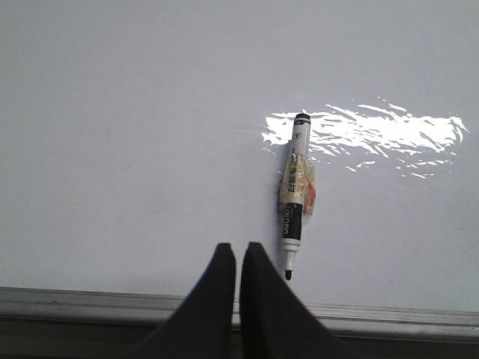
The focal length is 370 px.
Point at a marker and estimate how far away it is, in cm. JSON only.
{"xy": [296, 167], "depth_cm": 29.8}
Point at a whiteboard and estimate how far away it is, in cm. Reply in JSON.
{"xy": [147, 111], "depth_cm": 34.3}
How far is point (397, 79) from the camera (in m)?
0.363
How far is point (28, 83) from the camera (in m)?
0.347
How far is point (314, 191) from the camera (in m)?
0.309
